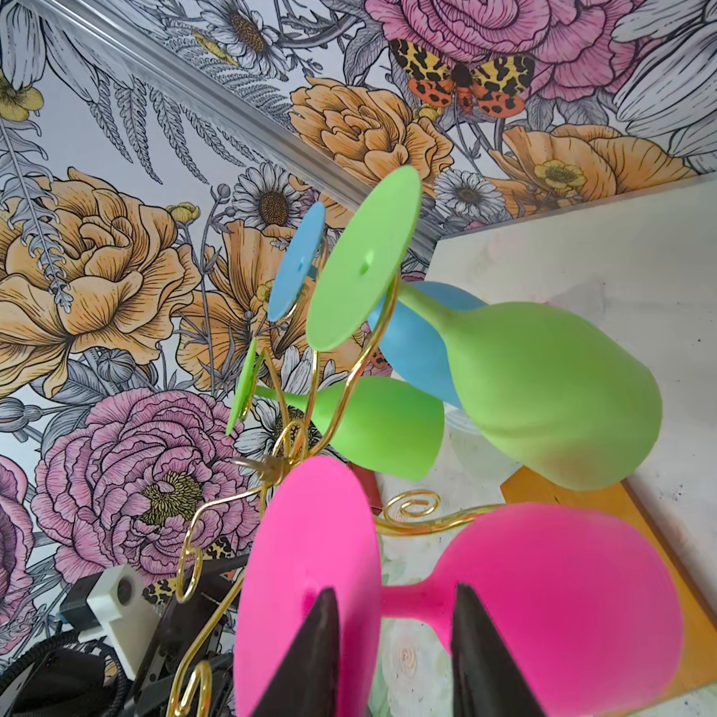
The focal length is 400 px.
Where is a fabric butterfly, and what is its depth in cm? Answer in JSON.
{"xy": [499, 78], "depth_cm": 41.4}
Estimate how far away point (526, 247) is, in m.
0.581
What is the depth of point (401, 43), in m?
0.422
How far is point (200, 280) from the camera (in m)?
0.673
